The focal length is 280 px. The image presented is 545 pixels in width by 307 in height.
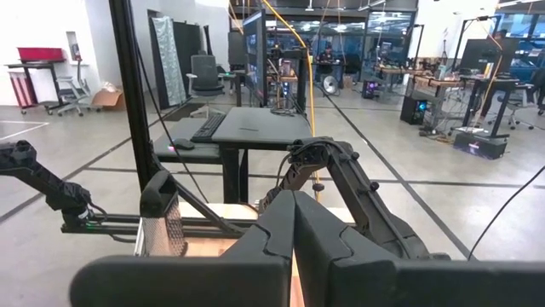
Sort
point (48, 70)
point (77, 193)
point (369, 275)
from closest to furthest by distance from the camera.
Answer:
point (369, 275) → point (77, 193) → point (48, 70)

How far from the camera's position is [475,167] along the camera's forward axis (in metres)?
3.483

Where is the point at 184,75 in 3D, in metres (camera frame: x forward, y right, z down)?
(5.355, -1.664, -1.554)

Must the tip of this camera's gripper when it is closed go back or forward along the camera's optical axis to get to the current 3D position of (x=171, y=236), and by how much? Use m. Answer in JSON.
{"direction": "forward", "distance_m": 0.567}

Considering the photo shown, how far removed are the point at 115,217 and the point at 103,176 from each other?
7.946 ft

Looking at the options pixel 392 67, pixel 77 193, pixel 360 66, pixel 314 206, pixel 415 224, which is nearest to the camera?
pixel 314 206

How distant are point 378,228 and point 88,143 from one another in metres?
4.341

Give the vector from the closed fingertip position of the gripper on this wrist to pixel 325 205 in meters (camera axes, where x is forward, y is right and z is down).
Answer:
(2.528, 0.525, 0.458)

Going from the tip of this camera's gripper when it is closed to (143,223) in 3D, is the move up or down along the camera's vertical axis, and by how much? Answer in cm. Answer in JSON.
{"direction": "down", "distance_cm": 13.6}

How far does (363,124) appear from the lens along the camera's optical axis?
16.905ft

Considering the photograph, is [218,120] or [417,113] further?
[417,113]

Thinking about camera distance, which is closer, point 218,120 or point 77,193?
point 77,193

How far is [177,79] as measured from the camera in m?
5.203

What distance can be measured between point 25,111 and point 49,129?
150.6 cm

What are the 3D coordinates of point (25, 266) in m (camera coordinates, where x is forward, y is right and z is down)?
(1.755, -1.573, 0.714)

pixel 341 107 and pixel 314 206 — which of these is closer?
pixel 314 206

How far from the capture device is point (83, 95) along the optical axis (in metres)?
5.339

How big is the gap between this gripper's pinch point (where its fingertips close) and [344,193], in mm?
346

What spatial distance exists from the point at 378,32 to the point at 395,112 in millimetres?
1931

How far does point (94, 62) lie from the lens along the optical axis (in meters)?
5.275

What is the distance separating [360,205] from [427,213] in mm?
2539

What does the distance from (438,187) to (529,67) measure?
11.917ft

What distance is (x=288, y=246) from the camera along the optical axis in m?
0.064

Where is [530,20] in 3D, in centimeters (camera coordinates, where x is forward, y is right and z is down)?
(495.8, 471.7, -244.6)

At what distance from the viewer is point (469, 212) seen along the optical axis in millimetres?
2532

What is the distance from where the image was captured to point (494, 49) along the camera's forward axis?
387.4 cm

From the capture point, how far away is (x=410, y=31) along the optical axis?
603.4 cm
